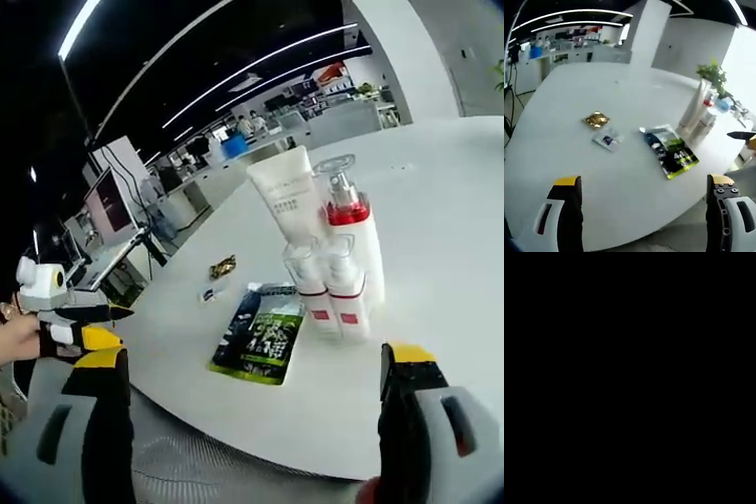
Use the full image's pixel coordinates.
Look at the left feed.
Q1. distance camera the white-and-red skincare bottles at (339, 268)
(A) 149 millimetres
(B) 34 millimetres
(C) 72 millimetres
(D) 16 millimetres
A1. A

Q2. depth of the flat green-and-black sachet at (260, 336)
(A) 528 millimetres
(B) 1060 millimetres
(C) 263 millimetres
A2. C

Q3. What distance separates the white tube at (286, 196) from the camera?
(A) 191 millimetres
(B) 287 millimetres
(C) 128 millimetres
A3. A

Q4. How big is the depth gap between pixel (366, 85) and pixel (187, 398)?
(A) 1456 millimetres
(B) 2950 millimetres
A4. B

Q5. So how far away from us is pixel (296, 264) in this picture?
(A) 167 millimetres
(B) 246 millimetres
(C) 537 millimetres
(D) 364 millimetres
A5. A

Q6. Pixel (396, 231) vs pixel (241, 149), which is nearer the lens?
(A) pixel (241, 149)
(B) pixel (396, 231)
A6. B

